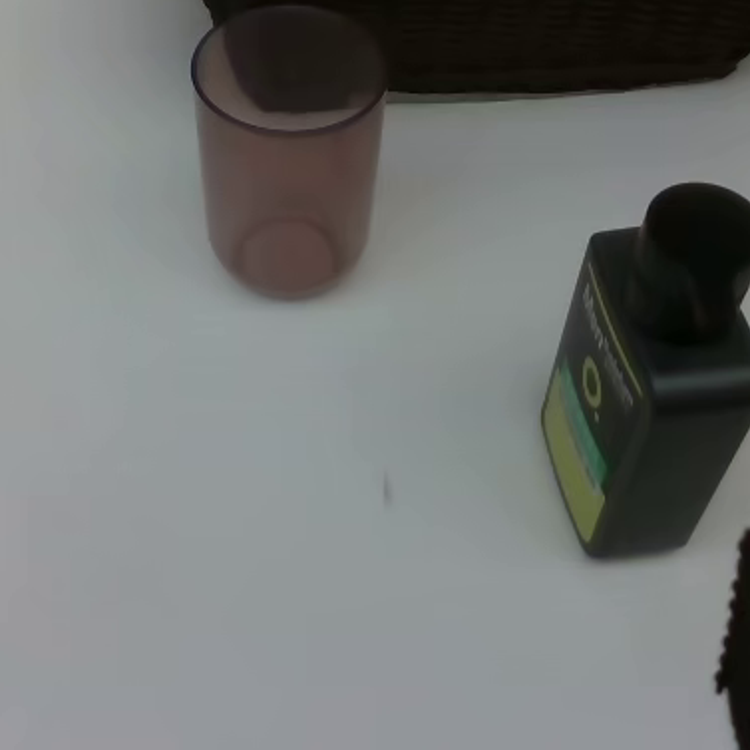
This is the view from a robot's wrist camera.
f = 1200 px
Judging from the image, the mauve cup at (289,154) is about 11 cm long.
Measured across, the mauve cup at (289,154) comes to 6 cm.
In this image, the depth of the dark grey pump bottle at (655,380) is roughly 33 cm.
